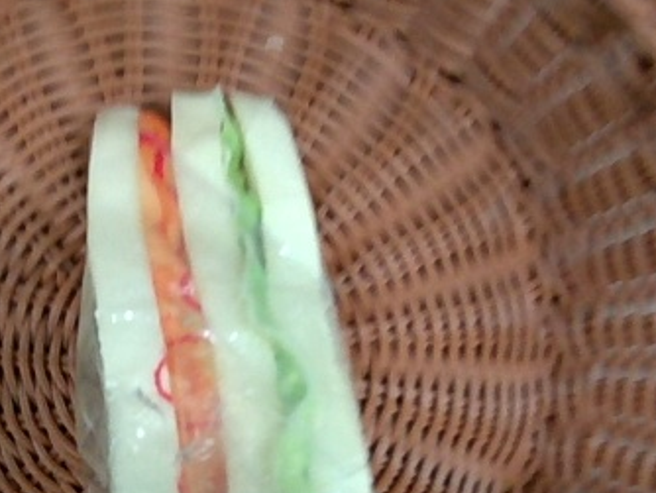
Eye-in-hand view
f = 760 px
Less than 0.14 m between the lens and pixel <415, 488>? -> no
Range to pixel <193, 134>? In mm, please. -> Somewhere near 178 mm.
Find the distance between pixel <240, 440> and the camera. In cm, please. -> I'd estimate 13.4 cm.
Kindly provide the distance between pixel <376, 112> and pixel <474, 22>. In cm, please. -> Straight line: 3.3 cm.
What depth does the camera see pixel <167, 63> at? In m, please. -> Estimated at 0.211 m.
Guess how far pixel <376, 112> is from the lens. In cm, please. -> Roughly 21.7 cm.
